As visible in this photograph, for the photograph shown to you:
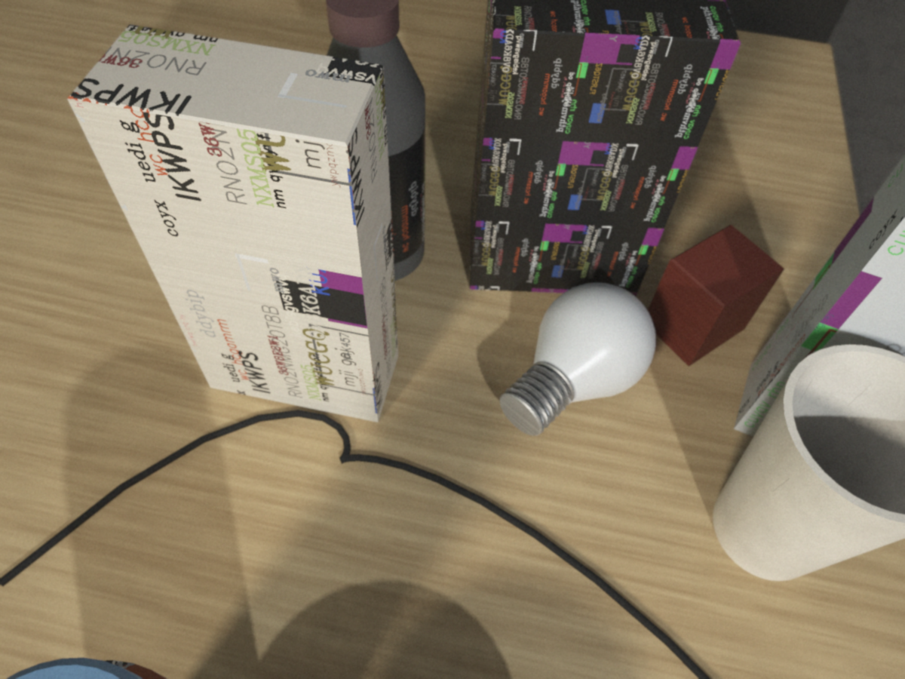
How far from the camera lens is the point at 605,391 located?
0.332 meters

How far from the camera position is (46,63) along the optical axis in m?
0.501

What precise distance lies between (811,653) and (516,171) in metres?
0.246

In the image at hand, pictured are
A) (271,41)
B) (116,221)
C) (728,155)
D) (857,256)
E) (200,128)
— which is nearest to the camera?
(200,128)

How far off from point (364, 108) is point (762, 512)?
211 mm

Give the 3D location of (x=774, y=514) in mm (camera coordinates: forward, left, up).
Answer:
(265, -122, -67)

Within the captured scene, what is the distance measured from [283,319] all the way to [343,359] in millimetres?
32

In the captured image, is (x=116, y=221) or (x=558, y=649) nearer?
(x=558, y=649)

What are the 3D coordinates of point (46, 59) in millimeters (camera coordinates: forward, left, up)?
(504, 293, 202)

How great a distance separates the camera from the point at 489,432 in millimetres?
348

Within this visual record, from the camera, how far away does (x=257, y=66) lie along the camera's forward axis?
0.733ft

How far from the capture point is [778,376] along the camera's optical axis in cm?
31.1

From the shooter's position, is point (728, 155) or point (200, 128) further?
point (728, 155)

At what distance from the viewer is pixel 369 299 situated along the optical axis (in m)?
0.275

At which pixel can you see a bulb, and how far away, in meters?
(581, 354), 0.320 meters

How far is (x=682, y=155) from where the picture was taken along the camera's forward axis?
0.314 meters

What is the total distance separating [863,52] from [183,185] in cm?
224.1

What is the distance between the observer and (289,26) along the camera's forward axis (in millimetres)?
538
